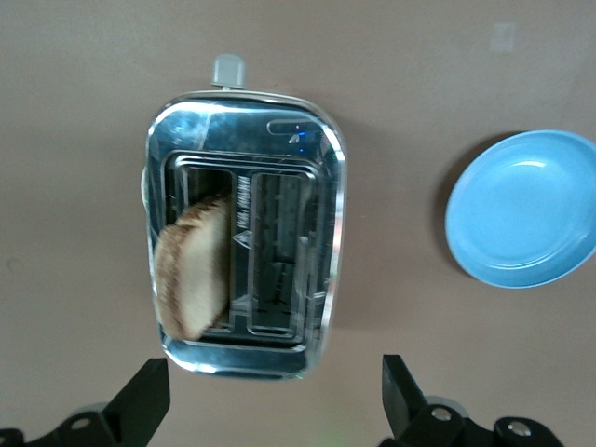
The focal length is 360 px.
> State whether the toaster appears left or right of the gripper.
A: right
B: left
B
> Is the toasted slice located on the left relative to the gripper in this image?
A: No
B: Yes
B
> For the tool to point directly at the toasted slice, does it move up or down in the camera picture?
A: down
B: up
B
> What's the approach-axis offset to the toasted slice from the fingertips?
A: 9.8 centimeters
B: 5.3 centimeters
C: 18.1 centimeters
D: 33.2 centimeters
A
> Based on the wrist camera, what up or down move of the end effector aligns it with the toaster?
A: up by 5.4 centimeters
B: down by 5.4 centimeters
A
